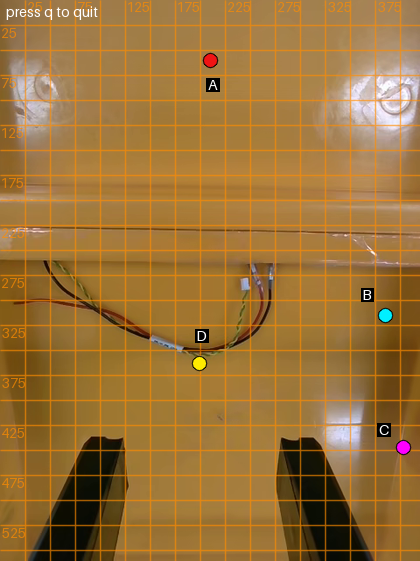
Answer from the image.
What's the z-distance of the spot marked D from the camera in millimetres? It's 248 mm away.
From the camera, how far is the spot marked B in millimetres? It's about 246 mm away.
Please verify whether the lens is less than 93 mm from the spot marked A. no
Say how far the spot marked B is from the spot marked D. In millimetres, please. Roughly 137 mm in a straight line.
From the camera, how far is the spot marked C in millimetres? Its depth is about 271 mm.
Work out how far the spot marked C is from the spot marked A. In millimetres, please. Somewhere around 312 mm.
